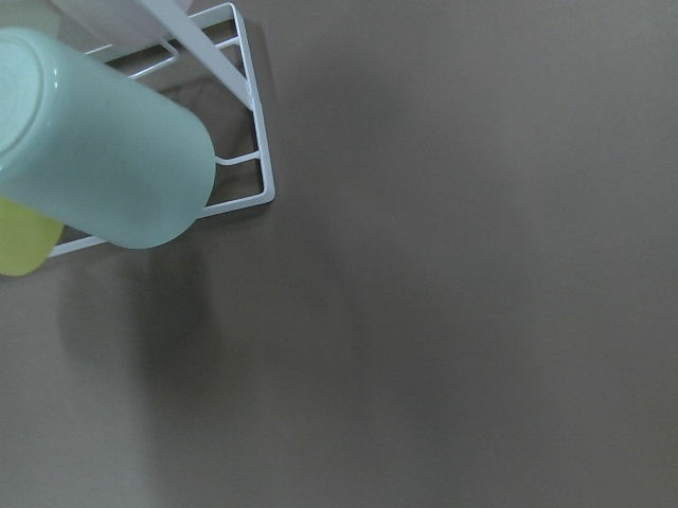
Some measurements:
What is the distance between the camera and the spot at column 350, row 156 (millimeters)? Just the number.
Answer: 303
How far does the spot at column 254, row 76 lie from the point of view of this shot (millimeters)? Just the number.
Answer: 322
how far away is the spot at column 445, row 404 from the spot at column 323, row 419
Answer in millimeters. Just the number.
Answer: 71
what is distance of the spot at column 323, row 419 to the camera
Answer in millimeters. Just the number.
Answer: 291
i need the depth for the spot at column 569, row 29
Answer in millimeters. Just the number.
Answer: 283
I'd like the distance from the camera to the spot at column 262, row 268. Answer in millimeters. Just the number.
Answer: 308
